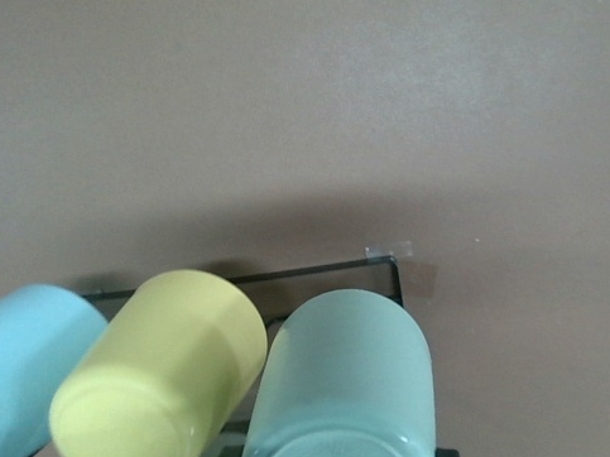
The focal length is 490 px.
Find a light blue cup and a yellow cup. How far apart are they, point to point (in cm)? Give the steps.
Light blue cup: pixel (28, 337), depth: about 21.6 cm
Yellow cup: pixel (177, 359), depth: about 19.2 cm
Difference in the image plane: about 7.7 cm
Depth difference = 21.6 - 19.2 = 2.4 cm
Distance = sqrt(difference in the image plane^2 + depth difference^2) = sqrt(7.7^2 + 2.4^2) = 8.1 cm
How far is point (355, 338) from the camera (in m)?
0.17
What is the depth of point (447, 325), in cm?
33.9
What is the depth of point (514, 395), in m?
0.36
